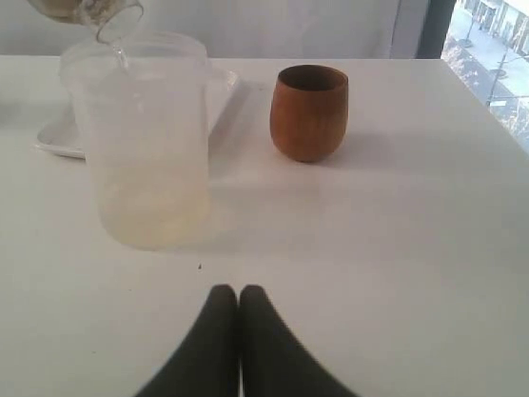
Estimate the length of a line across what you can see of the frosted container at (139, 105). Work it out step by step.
Physical size ≈ 8.7 cm
Edge pixels: (83, 149), (207, 134)
Size in pixels = √((207 − 83)² + (149 − 134)²) = 125 px
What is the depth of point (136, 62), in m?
0.318
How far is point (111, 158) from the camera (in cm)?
31.3
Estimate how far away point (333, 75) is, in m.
0.458
